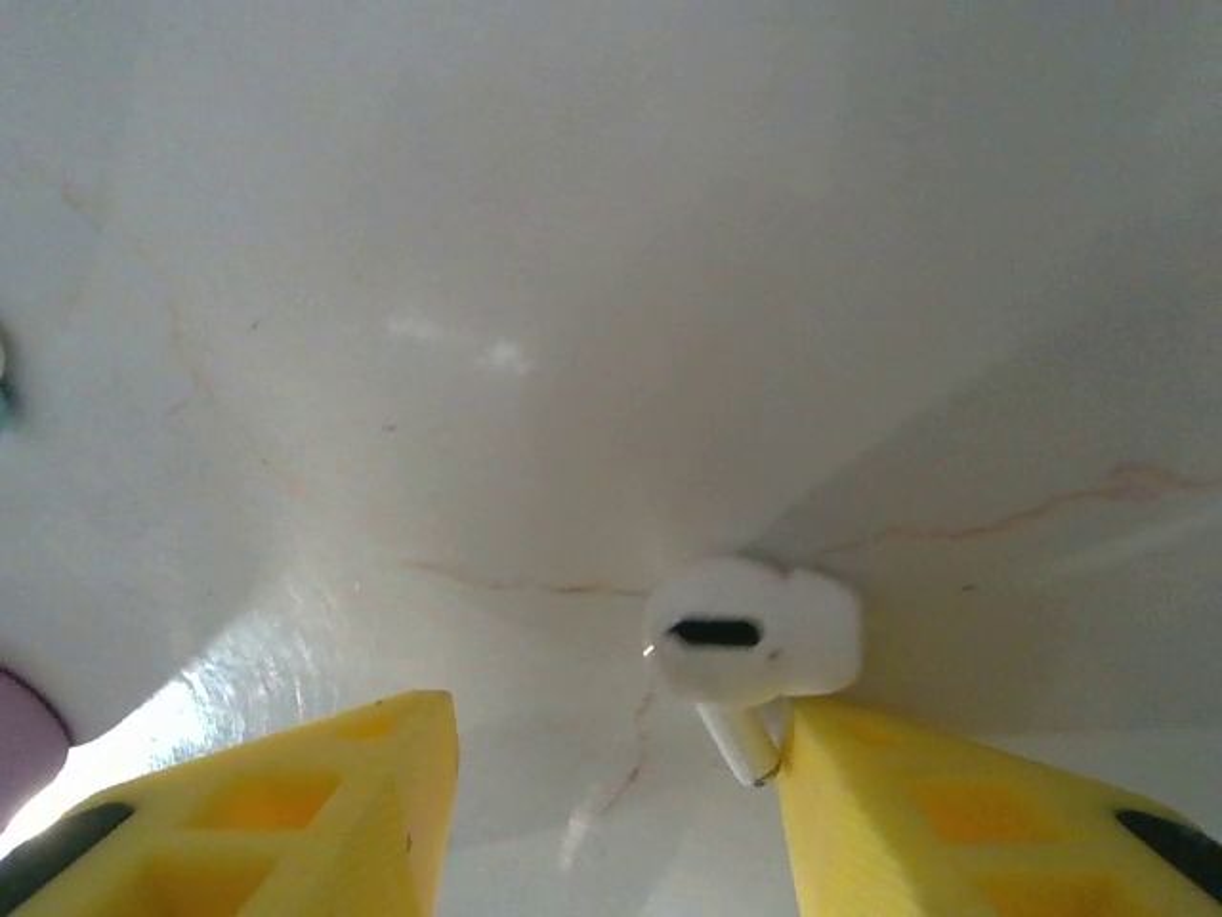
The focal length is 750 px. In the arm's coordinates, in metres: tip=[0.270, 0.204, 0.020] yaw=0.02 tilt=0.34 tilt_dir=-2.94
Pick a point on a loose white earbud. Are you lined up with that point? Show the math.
Loose white earbud: at (749, 637)
Going straight down, the gripper lands at: (634, 687)
Offset right in the picture ≈ 0.014 m
Offset up in the picture ≈ 0.019 m
Picture right, in the arm's axes = (cos(yaw), sin(yaw)) = (cos(0.02), sin(0.02)) = (1.000, 0.020)
Picture up, in the arm's axes = (-sin(yaw), cos(yaw)) = (-0.020, 1.000)
Move = offset right · picture right + offset up · picture up = 0.014 · (1.000, 0.020) + 0.019 · (-0.020, 1.000) = (0.014, 0.019) m
Target = tip + move = (0.270, 0.204) + (0.014, 0.019) = (0.284, 0.223) m
Length of the move = √(0.014² + 0.019²) = 0.024 m
Lined up (within 0.02 m)? 0.024 ≥ 0.02, so no
